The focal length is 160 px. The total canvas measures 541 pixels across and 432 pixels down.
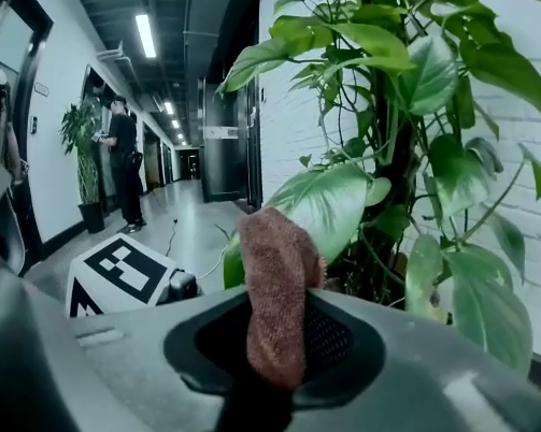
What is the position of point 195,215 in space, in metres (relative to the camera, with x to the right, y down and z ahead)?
(-1.106, 0.001, 2.287)

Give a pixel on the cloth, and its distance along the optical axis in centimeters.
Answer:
[279, 294], 8.5 centimeters

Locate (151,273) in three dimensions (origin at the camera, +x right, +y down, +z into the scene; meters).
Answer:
(-0.094, 0.046, 0.111)

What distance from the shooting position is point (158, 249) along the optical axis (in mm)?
1375

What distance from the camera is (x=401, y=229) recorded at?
242 mm

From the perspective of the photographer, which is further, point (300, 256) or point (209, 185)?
point (209, 185)

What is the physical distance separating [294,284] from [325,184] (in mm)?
99

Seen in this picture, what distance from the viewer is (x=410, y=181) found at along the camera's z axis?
242 mm

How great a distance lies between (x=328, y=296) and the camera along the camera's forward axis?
82 millimetres

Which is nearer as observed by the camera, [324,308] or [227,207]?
[324,308]

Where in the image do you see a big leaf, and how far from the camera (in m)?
(331,210), 0.131 m

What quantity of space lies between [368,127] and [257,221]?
27.2 centimetres

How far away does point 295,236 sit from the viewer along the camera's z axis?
0.316 feet

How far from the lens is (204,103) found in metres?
2.53

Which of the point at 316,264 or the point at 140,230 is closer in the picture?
the point at 316,264

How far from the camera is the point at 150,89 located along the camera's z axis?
2891mm

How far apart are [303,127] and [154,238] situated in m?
1.83

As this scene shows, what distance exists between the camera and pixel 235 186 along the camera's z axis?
3051 mm

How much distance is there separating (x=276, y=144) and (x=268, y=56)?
1010 mm

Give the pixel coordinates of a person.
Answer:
[125, 161]
